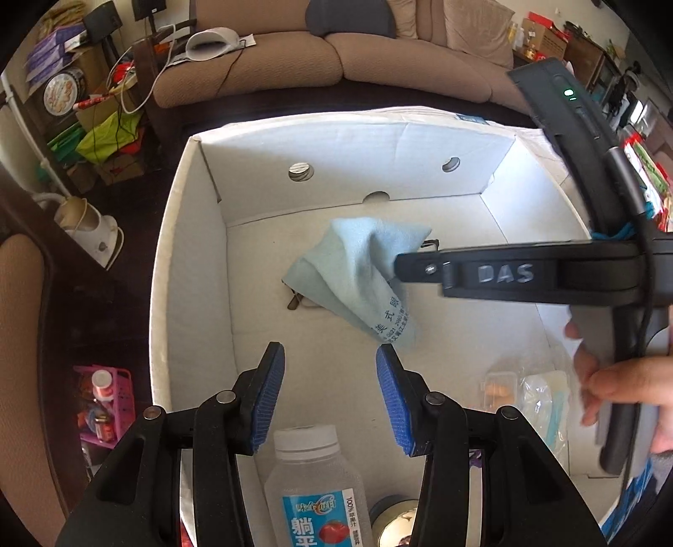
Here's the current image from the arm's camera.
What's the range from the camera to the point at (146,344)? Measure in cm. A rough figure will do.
56 cm

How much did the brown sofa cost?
The photo can't tell me that.

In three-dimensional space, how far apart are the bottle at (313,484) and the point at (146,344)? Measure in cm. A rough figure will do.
67 cm

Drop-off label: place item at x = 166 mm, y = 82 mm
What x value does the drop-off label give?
The label gives an x value of 166 mm.

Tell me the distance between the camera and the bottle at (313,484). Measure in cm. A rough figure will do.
11 cm

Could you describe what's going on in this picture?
A gripper with two dark jaws and blue pads is held over an open white box containing a few items, including a folded cloth and a plastic bottle. A hand on the right is holding another black device marked DAS. Behind the box is a brown sofa in a cluttered room.

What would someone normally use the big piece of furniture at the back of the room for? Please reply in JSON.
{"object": "sofa", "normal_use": "sitting and relaxing"}

